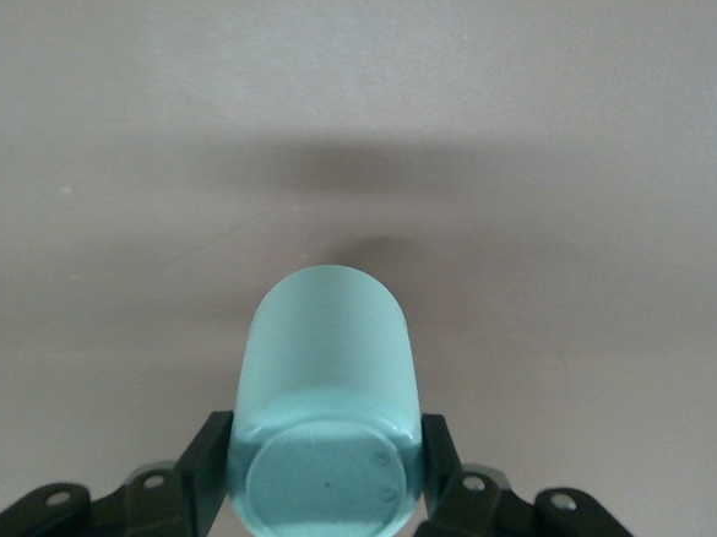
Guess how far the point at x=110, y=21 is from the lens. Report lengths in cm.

Depth: 26.3 cm.

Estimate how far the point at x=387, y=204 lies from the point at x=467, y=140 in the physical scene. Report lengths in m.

Roughly 0.062 m.

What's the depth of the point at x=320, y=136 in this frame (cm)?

Estimated at 28.5 cm.

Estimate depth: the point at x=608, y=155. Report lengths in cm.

About 29.1 cm.

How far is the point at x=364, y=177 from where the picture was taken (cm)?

It's 29.3 cm away.

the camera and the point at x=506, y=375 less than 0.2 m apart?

No.

